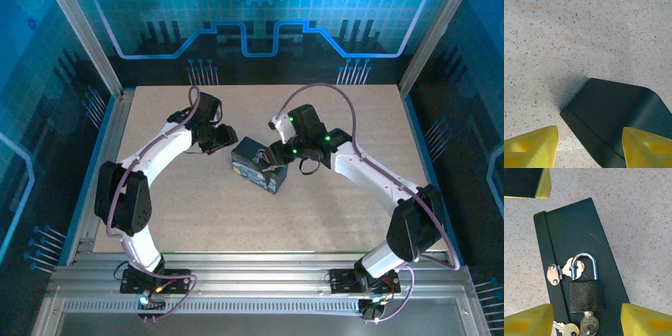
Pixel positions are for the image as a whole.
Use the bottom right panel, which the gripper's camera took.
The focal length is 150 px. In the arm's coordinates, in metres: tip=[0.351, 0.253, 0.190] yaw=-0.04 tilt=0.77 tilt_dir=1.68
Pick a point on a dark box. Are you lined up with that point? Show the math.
Dark box: at (577, 228)
Spot straight below the gripper: (594, 308)
Gap right in the image ≈ -0.020 m
Gap up in the image ≈ 0.088 m
Image right, in the arm's axes = (cos(yaw), sin(yaw)) = (cos(-0.04), sin(-0.04)) = (0.999, -0.040)
Image up, in the arm's axes = (-sin(yaw), cos(yaw)) = (0.040, 0.999)
Move = gap right × image right + gap up × image up = -0.020 × (0.999, -0.040) + 0.088 × (0.040, 0.999) = (-0.016, 0.089) m
New position = tip + move = (0.351, 0.253) + (-0.016, 0.089) = (0.335, 0.342) m
Length of the move = √((-0.016)² + 0.089²) = 0.090 m
Lined up (within 0.02 m)? 0.090 ≥ 0.02, so no
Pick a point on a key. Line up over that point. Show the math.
Key: at (589, 324)
Spot straight below the gripper: (594, 308)
Gap right in the image ≈ -0.005 m
Gap up in the image ≈ -0.015 m
Image right, in the arm's axes = (cos(yaw), sin(yaw)) = (cos(-0.04), sin(-0.04)) = (0.999, -0.040)
Image up, in the arm's axes = (-sin(yaw), cos(yaw)) = (0.040, 0.999)
Move = gap right × image right + gap up × image up = -0.005 × (0.999, -0.040) + (-0.015) × (0.040, 0.999) = (-0.006, -0.015) m
New position = tip + move = (0.351, 0.253) + (-0.006, -0.015) = (0.345, 0.238) m
Length of the move = √((-0.006)² + (-0.015)²) = 0.016 m
Lined up to begin with (within 0.02 m)? 0.016 < 0.02, so yes
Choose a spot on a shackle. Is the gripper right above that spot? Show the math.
Shackle: at (593, 264)
Spot straight below the gripper: (594, 308)
Gap right in the image ≈ 0.000 m
Gap up in the image ≈ 0.043 m
Image right, in the arm's axes = (cos(yaw), sin(yaw)) = (cos(-0.04), sin(-0.04)) = (0.999, -0.040)
Image up, in the arm's axes = (-sin(yaw), cos(yaw)) = (0.040, 0.999)
Move = gap right × image right + gap up × image up = 0.000 × (0.999, -0.040) + 0.043 × (0.040, 0.999) = (0.002, 0.043) m
New position = tip + move = (0.351, 0.253) + (0.002, 0.043) = (0.353, 0.296) m
Length of the move = √(0.002² + 0.043²) = 0.043 m
Lined up (within 0.02 m)? 0.043 ≥ 0.02, so no
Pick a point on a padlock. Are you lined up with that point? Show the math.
Padlock: at (583, 294)
Spot straight below the gripper: (594, 308)
Gap right in the image ≈ -0.010 m
Gap up in the image ≈ 0.013 m
Image right, in the arm's axes = (cos(yaw), sin(yaw)) = (cos(-0.04), sin(-0.04)) = (0.999, -0.040)
Image up, in the arm's axes = (-sin(yaw), cos(yaw)) = (0.040, 0.999)
Move = gap right × image right + gap up × image up = -0.010 × (0.999, -0.040) + 0.013 × (0.040, 0.999) = (-0.009, 0.013) m
New position = tip + move = (0.351, 0.253) + (-0.009, 0.013) = (0.342, 0.266) m
Length of the move = √((-0.009)² + 0.013²) = 0.016 m
Lined up (within 0.02 m)? 0.016 < 0.02, so yes
